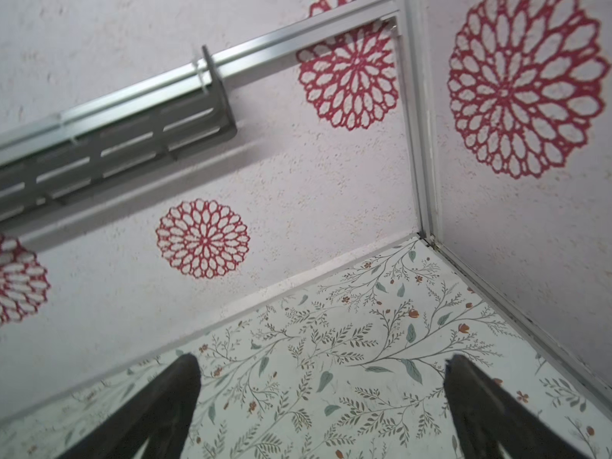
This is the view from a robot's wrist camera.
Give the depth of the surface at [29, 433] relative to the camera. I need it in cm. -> 53.2 cm
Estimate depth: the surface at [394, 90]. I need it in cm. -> 45.5 cm
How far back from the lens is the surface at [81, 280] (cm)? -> 52.1 cm
